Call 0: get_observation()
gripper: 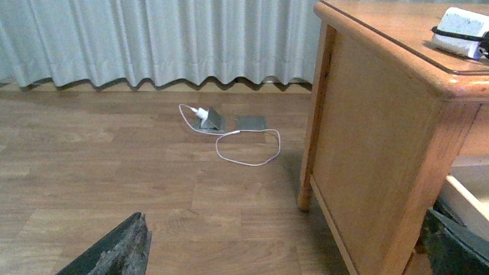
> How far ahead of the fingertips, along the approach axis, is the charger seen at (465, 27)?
~26.3 centimetres
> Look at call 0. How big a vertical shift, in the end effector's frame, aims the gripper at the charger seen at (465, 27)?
up: 2.1 centimetres
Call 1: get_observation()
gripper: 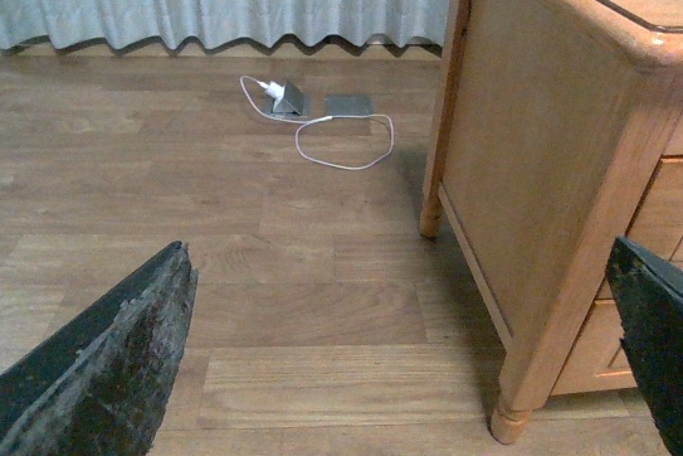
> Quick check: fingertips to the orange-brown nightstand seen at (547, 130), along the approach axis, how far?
~32.8 centimetres
